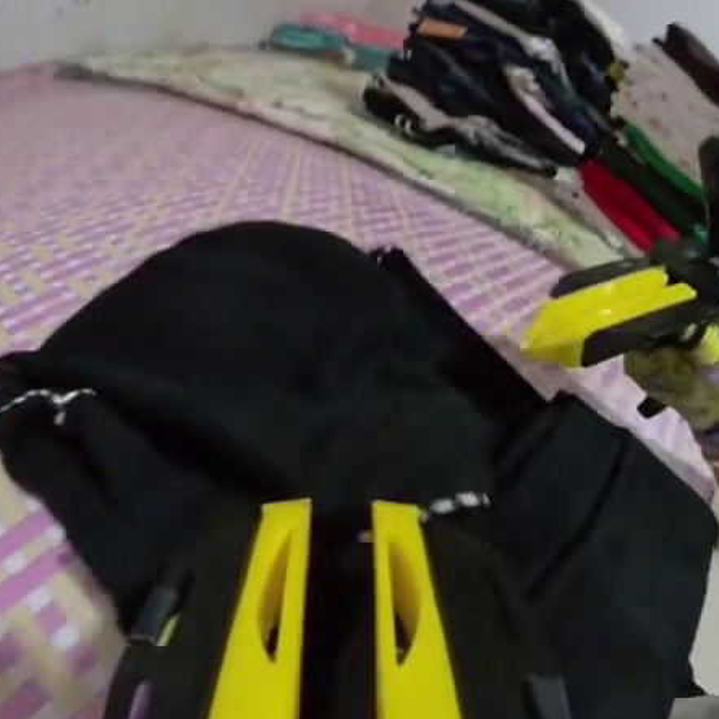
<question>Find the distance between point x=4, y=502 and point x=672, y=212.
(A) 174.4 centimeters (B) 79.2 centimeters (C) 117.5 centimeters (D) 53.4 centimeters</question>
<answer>B</answer>
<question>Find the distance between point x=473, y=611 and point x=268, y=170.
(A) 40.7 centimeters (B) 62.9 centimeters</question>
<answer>B</answer>
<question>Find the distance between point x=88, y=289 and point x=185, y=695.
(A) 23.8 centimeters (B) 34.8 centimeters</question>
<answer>B</answer>
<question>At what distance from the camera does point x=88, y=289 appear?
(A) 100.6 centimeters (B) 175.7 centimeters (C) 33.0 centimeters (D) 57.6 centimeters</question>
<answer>C</answer>
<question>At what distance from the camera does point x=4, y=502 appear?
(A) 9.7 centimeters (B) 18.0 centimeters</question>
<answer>B</answer>
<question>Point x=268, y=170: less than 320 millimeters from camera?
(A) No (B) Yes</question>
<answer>A</answer>
